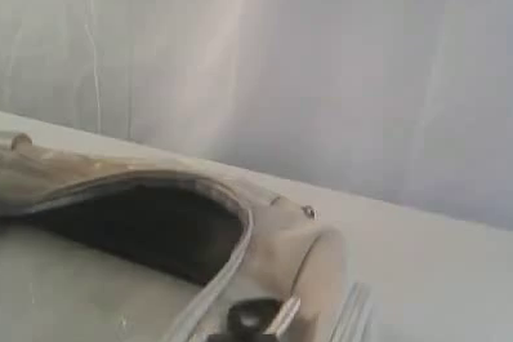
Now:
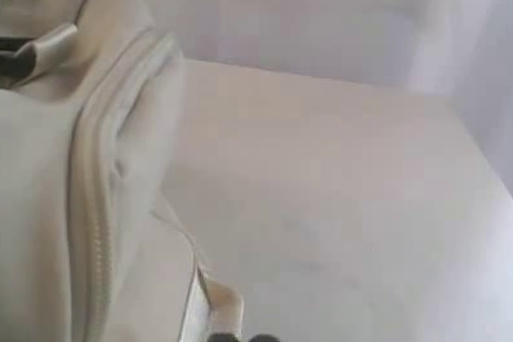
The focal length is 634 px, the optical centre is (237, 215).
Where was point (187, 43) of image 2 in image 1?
[375, 179]
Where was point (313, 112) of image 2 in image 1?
[488, 274]
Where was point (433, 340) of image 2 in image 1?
out of view
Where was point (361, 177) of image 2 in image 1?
out of view
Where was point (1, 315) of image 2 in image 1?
out of view
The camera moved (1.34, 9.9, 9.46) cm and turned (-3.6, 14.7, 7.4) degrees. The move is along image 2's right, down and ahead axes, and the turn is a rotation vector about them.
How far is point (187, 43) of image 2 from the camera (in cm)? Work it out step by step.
Same point in image 1: (375, 179)
Lens distortion: small
With the camera's turn undone = (375, 179) rotated by (3.6, -14.7, -7.4) degrees = (203, 133)
Disparity in y = 133 - 43 = 90 px
Pixels from centre = 133 - 215 = -82 px
Depth = (focal length * move down - pixels from centre * move ahead) / disparity = (634 * 9.9 - (-82) * 9.46) / 90 = (6276.6 - (-775.72)) / 90 = 7052.32 / 90 = 78.4 cm
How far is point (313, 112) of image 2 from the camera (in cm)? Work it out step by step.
Same point in image 1: (488, 274)
Lens distortion: small
With the camera's turn undone = (488, 274) rotated by (3.6, -14.7, -7.4) degrees = (316, 211)
Disparity in y = 211 - 112 = 99 px
Pixels from centre = 211 - 215 = -4 px
Depth = (focal length * move down - pixels from centre * move ahead) / disparity = (634 * 9.9 - (-4) * 9.46) / 99 = (6276.6 - (-37.84)) / 99 = 6314.44 / 99 = 63.8 cm
